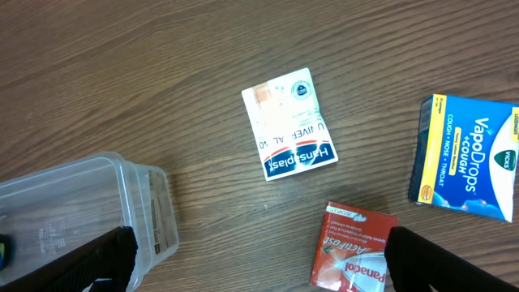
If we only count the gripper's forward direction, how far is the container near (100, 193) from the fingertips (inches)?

9.0 in

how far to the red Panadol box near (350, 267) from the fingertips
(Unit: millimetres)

209 mm

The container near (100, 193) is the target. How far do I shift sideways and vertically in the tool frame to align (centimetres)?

left 21.9 cm, then down 14.0 cm

